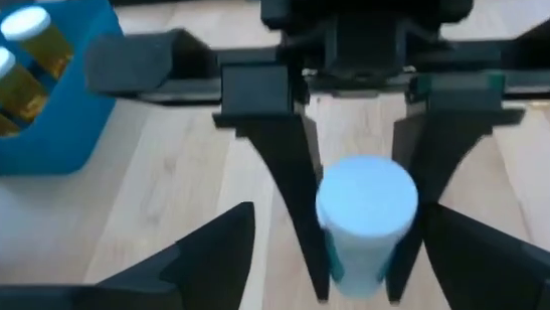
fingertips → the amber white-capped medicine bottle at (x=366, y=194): 2.4cm
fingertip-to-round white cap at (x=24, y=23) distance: 40.1cm
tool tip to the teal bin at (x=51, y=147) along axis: 16.1cm
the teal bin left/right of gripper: left
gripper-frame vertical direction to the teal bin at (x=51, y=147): down
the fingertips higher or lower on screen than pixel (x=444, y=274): higher
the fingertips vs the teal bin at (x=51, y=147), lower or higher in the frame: lower
